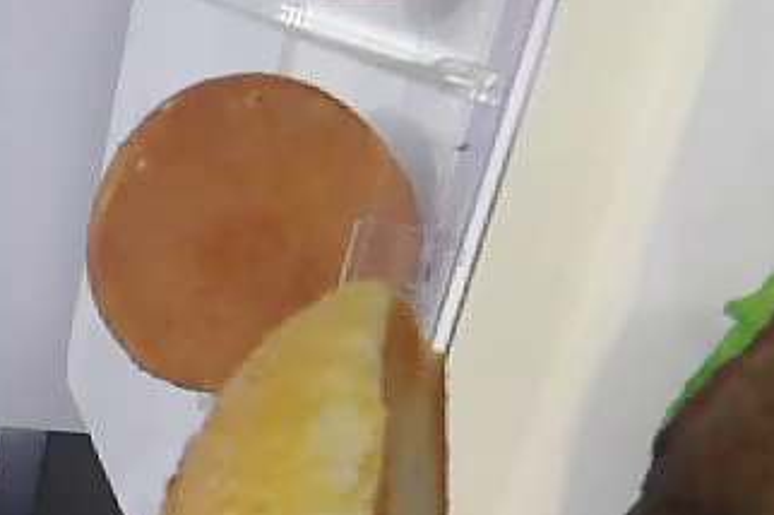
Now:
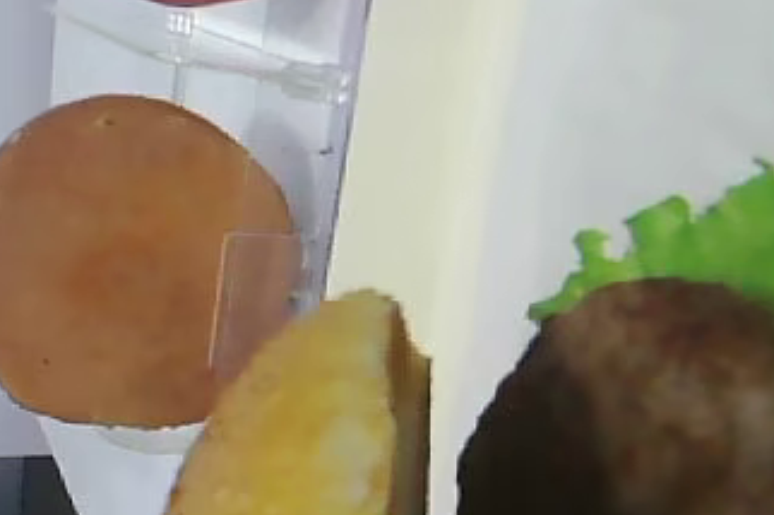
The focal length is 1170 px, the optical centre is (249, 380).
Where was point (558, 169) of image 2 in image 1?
[738, 180]
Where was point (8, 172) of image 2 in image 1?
[158, 138]
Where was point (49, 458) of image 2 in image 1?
[84, 436]
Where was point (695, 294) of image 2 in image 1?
out of view
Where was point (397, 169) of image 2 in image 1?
[561, 168]
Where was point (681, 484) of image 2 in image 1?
out of view
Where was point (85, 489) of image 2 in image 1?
[127, 466]
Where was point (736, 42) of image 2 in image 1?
out of view
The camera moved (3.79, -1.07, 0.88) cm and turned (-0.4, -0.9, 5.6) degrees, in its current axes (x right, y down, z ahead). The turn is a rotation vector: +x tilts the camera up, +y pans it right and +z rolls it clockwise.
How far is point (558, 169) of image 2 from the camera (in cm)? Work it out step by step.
In image 1: (738, 180)
Lens distortion: small
With the camera's turn undone = (738, 180) rotated by (0.4, 0.9, -5.6) degrees = (738, 122)
Shift in x = 738 - 558 = 180 px
Pixels from centre = 738 - 249 = 489 px
Depth = (focal length * move right - pixels from centre * move ahead) / shift = (1170 * 3.79 - 489 * 0.88) / 180 = (4434.3 - 430.32) / 180 = 4003.98 / 180 = 22.2 cm
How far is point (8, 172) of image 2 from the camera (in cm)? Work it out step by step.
In image 1: (158, 138)
Lens distortion: small
With the camera's turn undone = (158, 138) rotated by (0.4, 0.9, -5.6) degrees = (153, 139)
Shift in x = 153 - 8 = 145 px
Pixels from centre = 153 - 249 = -96 px
Depth = (focal length * move right - pixels from centre * move ahead) / shift = (1170 * 3.79 - (-96) * 0.88) / 145 = (4434.3 - (-84.48)) / 145 = 4518.78 / 145 = 31.2 cm
